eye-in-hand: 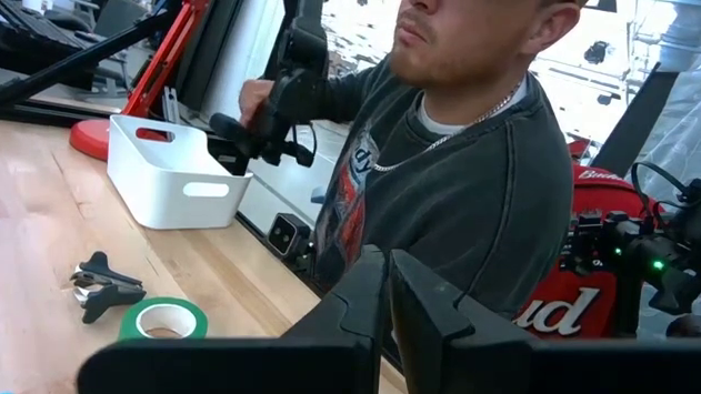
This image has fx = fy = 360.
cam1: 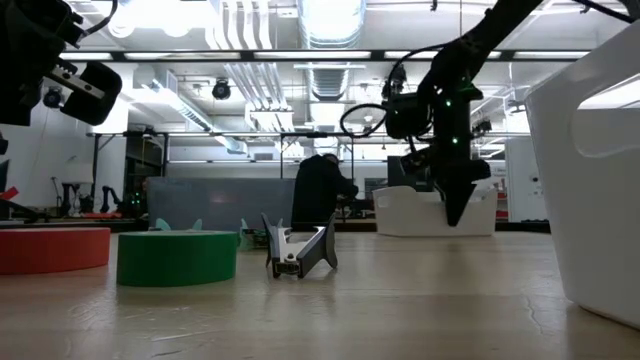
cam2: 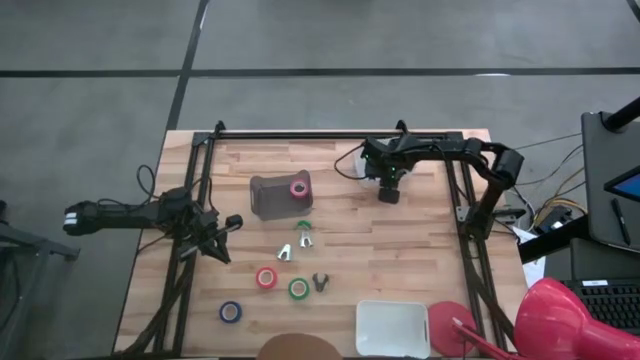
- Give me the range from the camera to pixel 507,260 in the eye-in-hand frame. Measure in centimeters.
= 36.2
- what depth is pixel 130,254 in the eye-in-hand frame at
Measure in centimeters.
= 35.6
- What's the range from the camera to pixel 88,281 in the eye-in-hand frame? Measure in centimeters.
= 30.4
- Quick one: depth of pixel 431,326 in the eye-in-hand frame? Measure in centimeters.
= 6.7
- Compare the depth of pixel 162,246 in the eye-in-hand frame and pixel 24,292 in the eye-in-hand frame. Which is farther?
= pixel 162,246 in the eye-in-hand frame
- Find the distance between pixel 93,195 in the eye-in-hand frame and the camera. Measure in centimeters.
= 43.1
